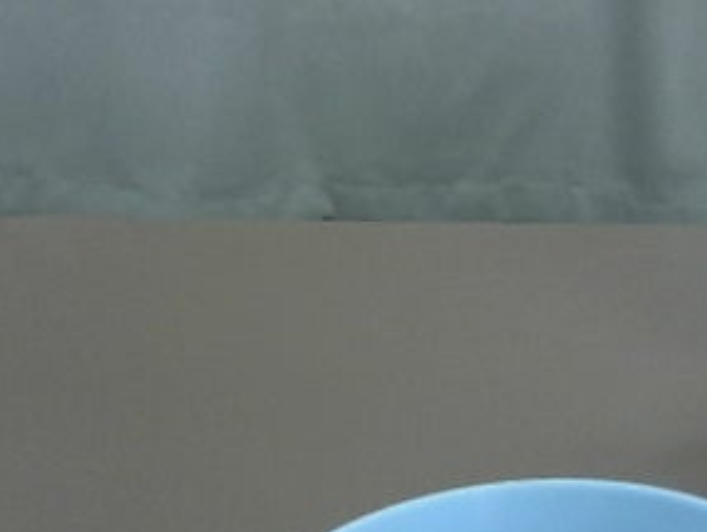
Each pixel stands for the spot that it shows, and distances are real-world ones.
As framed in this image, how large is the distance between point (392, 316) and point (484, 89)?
11.31 inches

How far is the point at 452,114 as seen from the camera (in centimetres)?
73.6

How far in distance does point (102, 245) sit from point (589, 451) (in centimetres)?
23.5

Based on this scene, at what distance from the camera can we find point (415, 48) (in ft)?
2.416

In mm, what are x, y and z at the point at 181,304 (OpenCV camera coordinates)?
(-71, 16, 486)

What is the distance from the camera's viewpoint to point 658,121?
2.408ft

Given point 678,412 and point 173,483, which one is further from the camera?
point 678,412

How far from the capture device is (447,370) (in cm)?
46.2

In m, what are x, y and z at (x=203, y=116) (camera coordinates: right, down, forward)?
(-0.092, -0.092, 0.717)

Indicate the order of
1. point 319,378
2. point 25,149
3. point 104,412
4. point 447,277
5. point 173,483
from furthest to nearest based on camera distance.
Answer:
point 25,149, point 447,277, point 319,378, point 104,412, point 173,483

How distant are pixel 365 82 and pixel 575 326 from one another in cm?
29.2

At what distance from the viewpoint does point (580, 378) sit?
1.529 ft

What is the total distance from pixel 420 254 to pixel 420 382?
98 mm

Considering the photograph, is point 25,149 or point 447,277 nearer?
point 447,277

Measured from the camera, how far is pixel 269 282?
506mm

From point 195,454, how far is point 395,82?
383mm

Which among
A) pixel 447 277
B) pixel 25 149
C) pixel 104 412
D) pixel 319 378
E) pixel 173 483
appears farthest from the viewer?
pixel 25 149

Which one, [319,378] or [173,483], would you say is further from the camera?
[319,378]

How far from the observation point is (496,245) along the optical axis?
0.556 meters

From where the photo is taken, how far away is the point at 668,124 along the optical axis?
0.733 m

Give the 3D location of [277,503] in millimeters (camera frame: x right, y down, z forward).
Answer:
(-25, 80, 392)

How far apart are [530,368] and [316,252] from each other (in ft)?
0.393

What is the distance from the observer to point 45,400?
42.7 cm
